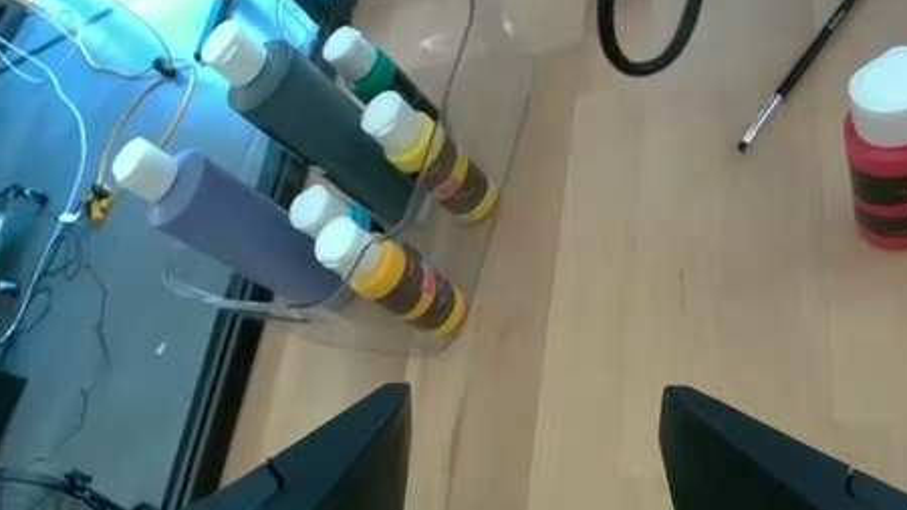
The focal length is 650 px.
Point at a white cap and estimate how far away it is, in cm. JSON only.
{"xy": [895, 83], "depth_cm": 21.5}
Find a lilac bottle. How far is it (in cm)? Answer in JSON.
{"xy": [210, 210], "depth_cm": 36.3}
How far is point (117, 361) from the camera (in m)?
2.12
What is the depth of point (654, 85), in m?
0.39
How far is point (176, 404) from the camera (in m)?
1.88
